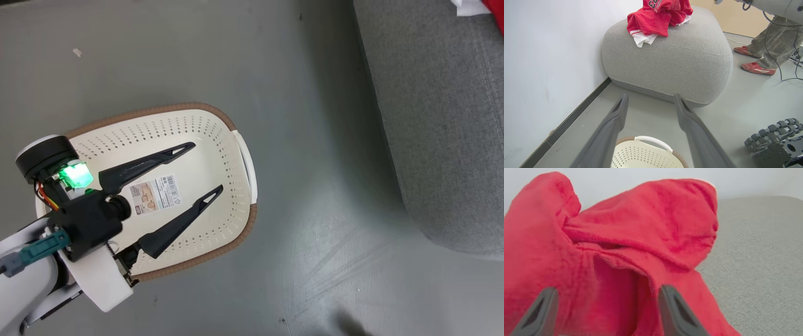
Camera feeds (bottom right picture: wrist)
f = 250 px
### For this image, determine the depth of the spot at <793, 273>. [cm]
About 46.4cm

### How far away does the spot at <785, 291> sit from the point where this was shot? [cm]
About 42.3cm

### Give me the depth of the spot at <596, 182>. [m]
About 0.478m

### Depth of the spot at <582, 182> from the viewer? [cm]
About 45.8cm

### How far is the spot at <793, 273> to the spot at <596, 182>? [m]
About 0.365m

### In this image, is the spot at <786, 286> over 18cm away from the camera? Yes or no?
Yes

